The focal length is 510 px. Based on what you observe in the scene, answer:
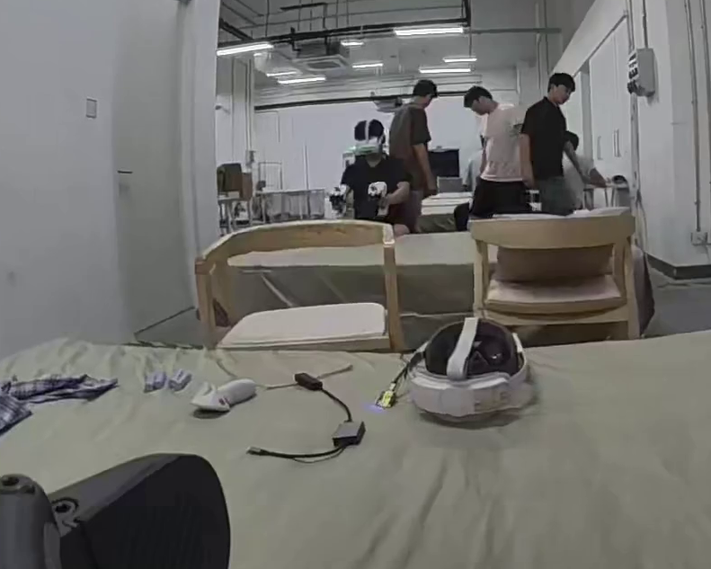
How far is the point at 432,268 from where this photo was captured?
2049 millimetres

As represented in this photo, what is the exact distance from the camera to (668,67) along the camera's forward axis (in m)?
3.009

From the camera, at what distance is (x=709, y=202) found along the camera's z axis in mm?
3094

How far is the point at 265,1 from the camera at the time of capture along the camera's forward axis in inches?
316.49

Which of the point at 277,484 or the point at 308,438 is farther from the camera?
the point at 308,438

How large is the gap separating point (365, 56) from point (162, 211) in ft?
17.129

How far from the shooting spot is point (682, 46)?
2.895m

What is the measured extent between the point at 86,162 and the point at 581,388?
9.032ft

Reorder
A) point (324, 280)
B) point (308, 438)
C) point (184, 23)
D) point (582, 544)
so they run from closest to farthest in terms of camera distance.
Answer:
point (582, 544) < point (308, 438) < point (324, 280) < point (184, 23)

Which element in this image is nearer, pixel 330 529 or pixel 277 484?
pixel 330 529

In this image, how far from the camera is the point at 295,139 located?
746.0 cm

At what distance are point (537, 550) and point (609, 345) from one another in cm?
64.9

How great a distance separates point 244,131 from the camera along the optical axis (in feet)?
25.286

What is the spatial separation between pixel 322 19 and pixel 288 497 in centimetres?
862.9

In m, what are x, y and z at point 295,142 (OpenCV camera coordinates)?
(-0.953, -2.053, 7.465)

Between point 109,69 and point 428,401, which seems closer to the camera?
point 428,401

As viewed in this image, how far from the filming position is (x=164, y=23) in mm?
3223

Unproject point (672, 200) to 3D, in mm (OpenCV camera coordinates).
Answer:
(2328, -598, 3235)

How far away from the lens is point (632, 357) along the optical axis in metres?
0.886

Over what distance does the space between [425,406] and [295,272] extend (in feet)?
4.951

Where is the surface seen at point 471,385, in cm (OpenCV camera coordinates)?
(16.5, 15.1, 73.8)

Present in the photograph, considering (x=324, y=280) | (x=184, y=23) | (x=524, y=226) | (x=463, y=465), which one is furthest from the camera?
(x=184, y=23)

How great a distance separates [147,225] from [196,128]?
880mm
